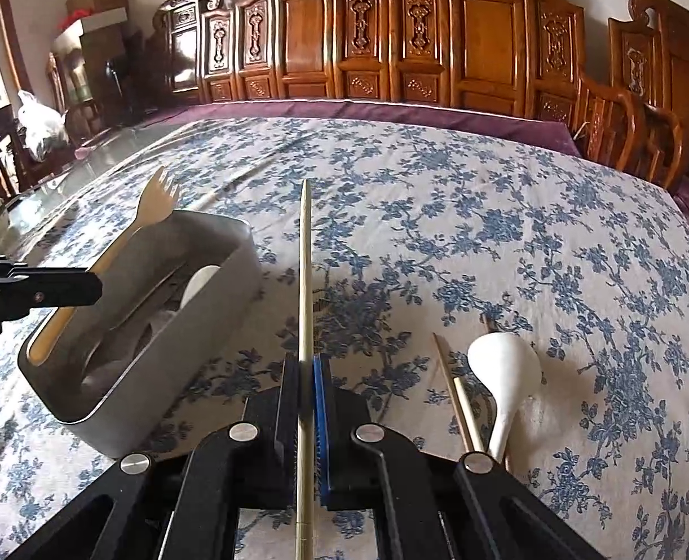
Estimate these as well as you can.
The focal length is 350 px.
Question: what is distance of the spot at (408,292) to the camera
Report lengths in millimetres. Just the number.
Answer: 281

Question: Given 1000 millimeters, is the spot at (264,132) nearer the camera than that? True or false?
Answer: true

Question: How far is the spot at (162,337) from me, looking through this camera, in millimetres? Just the number.
Answer: 191

Question: Depth reading at the spot at (296,106), in millimetres? Just the number.
Answer: 1140

Question: Checking: how far is the spot at (559,348) from my camera right now, in millimetres? Just the number.
Answer: 227

